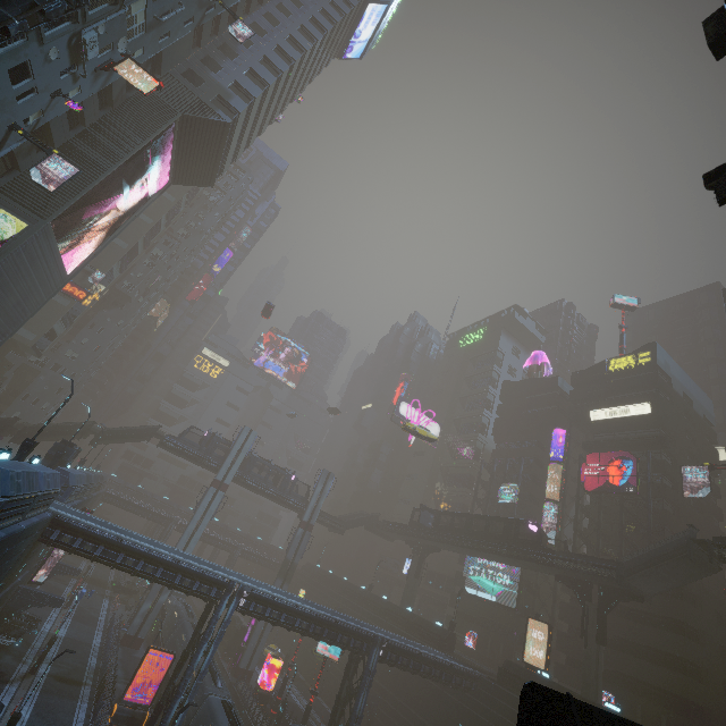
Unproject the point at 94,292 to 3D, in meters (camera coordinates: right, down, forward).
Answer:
(-40.12, -10.60, 54.28)

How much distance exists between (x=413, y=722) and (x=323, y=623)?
68.4 ft

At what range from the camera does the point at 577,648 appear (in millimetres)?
39219

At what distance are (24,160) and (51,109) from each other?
507 centimetres

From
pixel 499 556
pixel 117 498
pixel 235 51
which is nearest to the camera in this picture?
pixel 235 51

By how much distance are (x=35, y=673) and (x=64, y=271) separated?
32.6 meters

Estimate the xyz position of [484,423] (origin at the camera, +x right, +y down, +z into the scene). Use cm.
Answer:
(2664, 1326, 7931)

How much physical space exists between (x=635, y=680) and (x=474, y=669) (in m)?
15.5

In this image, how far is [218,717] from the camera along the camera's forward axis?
25969 millimetres

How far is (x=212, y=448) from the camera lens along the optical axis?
167ft

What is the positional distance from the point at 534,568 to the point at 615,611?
909 centimetres

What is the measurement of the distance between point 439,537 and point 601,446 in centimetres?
2511

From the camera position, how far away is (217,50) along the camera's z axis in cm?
3525

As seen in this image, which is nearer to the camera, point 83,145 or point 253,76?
point 83,145

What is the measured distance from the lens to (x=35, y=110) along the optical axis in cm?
2028

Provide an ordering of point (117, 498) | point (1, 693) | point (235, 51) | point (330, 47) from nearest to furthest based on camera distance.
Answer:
point (1, 693), point (235, 51), point (330, 47), point (117, 498)

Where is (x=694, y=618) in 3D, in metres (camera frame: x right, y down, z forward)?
(31.99, 24.66, 35.00)

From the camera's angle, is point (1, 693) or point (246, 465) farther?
point (246, 465)

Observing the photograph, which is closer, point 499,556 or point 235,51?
point 235,51

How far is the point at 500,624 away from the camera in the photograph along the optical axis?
159 feet

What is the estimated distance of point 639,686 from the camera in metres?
34.9

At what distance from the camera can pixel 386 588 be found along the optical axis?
73.4 metres

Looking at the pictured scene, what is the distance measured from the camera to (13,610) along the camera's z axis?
2938cm
